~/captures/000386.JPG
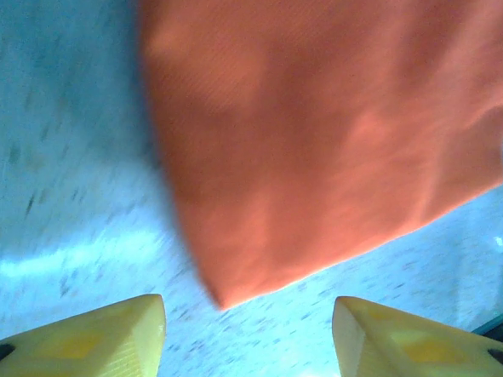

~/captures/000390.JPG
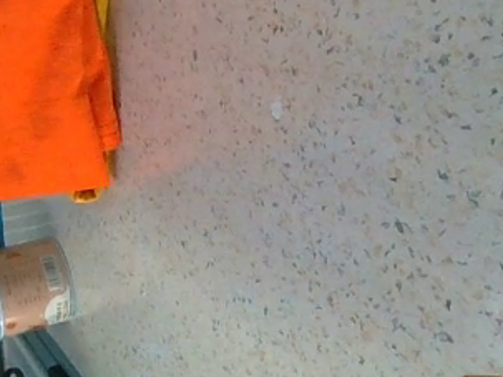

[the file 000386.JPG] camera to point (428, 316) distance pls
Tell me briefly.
About 281 millimeters.
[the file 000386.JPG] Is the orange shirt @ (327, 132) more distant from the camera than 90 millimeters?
Yes
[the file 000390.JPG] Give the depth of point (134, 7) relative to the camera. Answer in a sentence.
That's 350 millimeters.
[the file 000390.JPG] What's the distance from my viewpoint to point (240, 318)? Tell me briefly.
Roughly 323 millimeters from the viewpoint.
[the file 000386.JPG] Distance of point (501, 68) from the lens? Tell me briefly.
Somewhere near 180 millimeters.
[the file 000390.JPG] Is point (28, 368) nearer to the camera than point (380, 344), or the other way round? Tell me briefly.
Should be point (380, 344).
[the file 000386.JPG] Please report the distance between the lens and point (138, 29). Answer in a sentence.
It's roughly 106 millimeters from the lens.
